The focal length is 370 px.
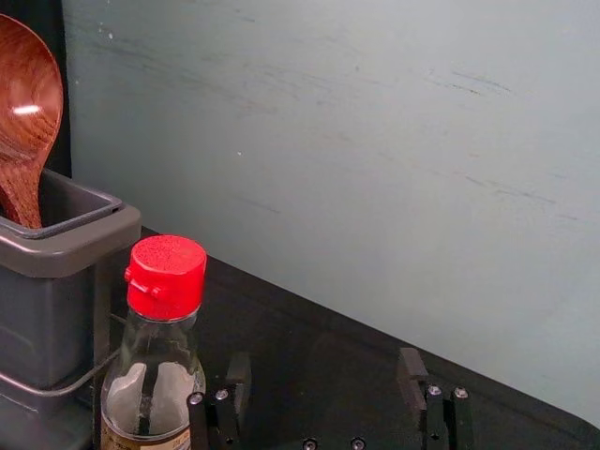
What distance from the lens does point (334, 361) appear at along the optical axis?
356mm

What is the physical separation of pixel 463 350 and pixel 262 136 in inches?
22.20

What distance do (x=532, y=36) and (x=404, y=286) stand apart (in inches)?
17.57

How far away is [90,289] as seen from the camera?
0.183 meters

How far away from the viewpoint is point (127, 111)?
777 mm

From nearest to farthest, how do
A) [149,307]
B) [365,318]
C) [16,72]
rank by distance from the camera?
[149,307]
[16,72]
[365,318]

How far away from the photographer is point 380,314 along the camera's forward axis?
74.4 centimetres

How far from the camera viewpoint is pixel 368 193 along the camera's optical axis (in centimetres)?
66.9

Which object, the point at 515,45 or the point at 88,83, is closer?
the point at 515,45

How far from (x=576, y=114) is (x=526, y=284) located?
0.280m

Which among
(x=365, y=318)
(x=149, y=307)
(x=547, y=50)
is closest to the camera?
(x=149, y=307)

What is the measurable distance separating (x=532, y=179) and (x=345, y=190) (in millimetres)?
299

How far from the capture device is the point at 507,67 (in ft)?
1.756

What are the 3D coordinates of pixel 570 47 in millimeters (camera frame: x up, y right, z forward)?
(245, 373, 503)

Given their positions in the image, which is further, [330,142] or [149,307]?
[330,142]

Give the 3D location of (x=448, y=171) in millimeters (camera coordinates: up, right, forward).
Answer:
(91, 248, 611)

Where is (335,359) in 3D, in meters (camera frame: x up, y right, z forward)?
(-0.130, 0.035, 0.359)

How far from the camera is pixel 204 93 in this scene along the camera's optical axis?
70.7 centimetres

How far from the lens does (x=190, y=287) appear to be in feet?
0.473

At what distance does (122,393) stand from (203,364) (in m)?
0.160

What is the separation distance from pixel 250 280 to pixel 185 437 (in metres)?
0.261

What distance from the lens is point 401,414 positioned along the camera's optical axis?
0.323 m

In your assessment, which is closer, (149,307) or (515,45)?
(149,307)
